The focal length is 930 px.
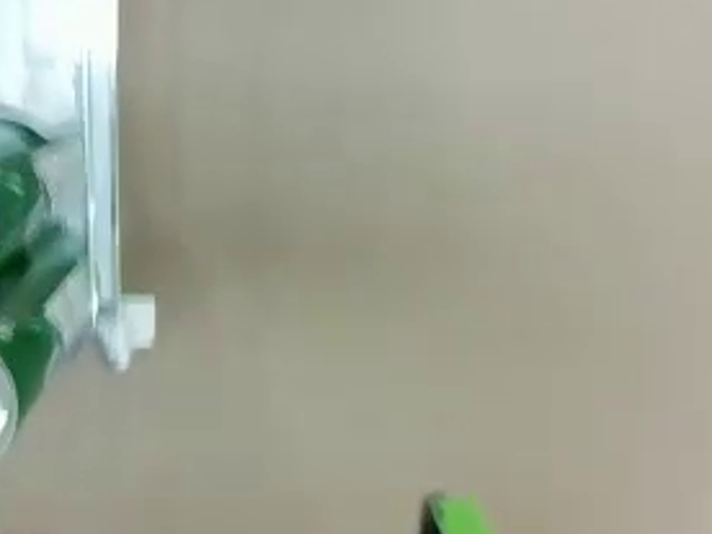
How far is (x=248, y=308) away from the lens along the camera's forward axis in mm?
406

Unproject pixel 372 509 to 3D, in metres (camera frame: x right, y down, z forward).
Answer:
(0.010, 0.114, 0.437)

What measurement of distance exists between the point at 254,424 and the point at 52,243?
12.9 centimetres

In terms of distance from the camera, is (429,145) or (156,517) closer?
(429,145)

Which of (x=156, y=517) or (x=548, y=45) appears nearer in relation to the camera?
(x=548, y=45)

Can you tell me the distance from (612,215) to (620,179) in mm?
16

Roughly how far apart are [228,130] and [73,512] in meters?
0.199

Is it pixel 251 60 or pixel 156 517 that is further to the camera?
pixel 156 517

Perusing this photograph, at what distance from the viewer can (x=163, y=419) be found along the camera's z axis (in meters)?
0.418

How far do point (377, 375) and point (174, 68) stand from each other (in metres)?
0.161

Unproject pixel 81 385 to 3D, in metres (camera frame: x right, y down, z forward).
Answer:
(-0.123, 0.055, 0.412)

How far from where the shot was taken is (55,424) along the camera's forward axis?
417mm

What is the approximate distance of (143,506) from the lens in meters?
0.431

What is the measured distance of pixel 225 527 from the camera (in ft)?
1.429

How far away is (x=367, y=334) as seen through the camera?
413 millimetres

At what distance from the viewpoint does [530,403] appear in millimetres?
427

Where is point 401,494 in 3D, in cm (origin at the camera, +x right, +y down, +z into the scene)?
(2.3, 10.6, 43.6)

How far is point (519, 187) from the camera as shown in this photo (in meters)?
0.400

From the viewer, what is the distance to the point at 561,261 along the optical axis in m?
0.410

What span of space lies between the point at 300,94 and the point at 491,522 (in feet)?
0.729

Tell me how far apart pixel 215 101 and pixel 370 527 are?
21.2 centimetres
